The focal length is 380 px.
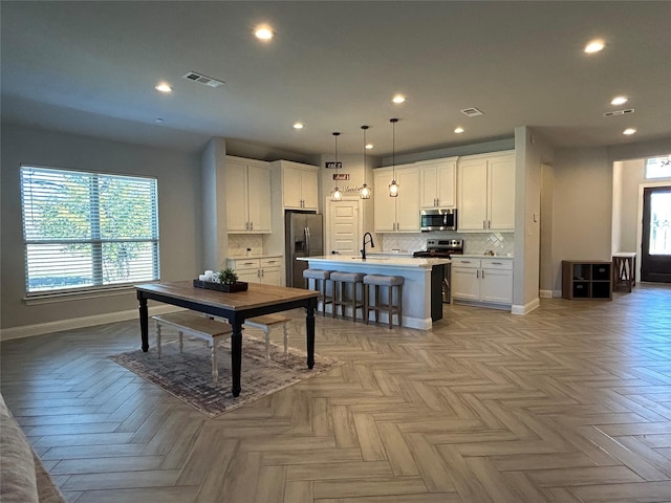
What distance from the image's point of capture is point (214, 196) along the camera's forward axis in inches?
242

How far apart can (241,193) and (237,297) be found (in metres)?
3.67

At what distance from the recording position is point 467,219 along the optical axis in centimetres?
666

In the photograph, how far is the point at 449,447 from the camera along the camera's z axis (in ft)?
7.54

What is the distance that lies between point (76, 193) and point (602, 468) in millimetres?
6278

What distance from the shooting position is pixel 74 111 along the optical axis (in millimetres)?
4699

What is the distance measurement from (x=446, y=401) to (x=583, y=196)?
20.4ft

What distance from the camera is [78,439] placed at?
7.95 feet

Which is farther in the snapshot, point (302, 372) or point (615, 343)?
point (615, 343)

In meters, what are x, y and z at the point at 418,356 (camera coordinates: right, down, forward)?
(0.86, 1.09, 3.93)

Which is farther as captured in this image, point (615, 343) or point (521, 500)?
point (615, 343)

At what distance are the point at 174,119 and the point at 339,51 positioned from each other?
294cm

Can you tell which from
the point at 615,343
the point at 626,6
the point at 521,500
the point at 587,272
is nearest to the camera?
the point at 521,500

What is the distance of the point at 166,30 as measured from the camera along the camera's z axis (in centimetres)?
282

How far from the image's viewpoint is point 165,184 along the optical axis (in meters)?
6.10

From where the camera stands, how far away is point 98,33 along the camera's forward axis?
2838mm

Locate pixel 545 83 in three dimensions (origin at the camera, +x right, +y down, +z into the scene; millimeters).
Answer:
(2158, -1728, 3902)

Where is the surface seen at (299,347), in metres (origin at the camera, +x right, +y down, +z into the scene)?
(-0.41, 1.08, 4.29)

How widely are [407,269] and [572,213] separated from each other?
14.3 feet

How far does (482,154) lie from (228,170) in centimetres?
428

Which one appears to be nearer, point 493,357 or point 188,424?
point 188,424

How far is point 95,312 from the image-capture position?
214 inches

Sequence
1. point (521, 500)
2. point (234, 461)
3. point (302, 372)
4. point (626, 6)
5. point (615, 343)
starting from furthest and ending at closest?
point (615, 343)
point (302, 372)
point (626, 6)
point (234, 461)
point (521, 500)
